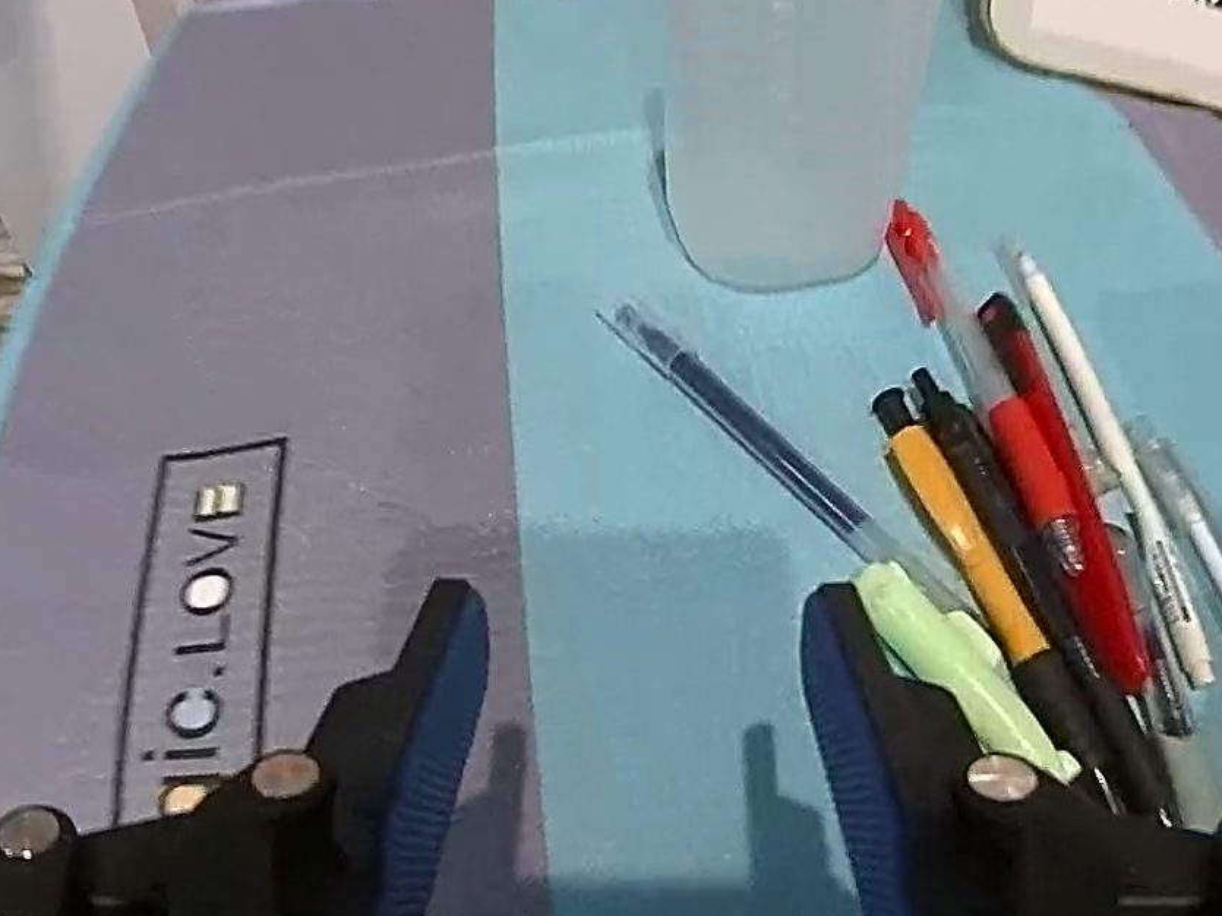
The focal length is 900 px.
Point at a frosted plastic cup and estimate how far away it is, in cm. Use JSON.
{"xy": [801, 13], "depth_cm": 19.2}
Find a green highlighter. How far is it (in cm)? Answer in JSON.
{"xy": [947, 648], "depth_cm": 18.1}
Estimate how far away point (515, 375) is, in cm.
24.4
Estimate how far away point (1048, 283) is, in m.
0.268
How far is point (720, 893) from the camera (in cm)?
15.7
